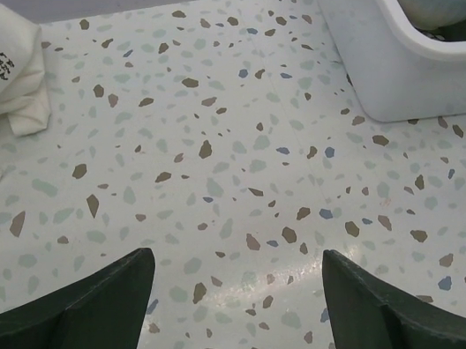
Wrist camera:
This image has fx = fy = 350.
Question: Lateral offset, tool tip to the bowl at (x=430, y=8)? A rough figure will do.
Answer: Should be 212 mm to the right.

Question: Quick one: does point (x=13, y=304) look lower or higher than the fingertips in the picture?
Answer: In the picture, point (x=13, y=304) appears lower than the fingertips.

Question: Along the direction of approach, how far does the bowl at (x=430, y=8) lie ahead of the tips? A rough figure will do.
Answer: About 346 mm.

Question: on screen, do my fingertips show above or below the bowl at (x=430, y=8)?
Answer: In the photo, the fingertips are below the bowl at (x=430, y=8).

